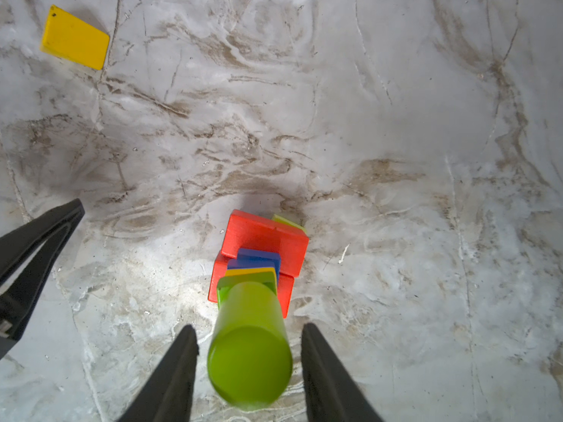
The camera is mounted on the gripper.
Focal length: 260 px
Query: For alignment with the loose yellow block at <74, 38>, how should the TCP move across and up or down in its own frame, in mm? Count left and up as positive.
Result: (139, 99)
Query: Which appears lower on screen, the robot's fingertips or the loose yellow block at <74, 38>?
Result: the robot's fingertips
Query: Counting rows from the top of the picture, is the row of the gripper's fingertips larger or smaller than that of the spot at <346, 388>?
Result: smaller
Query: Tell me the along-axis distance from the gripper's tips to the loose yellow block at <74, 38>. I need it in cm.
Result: 17.7
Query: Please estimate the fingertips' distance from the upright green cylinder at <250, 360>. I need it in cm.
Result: 0.8
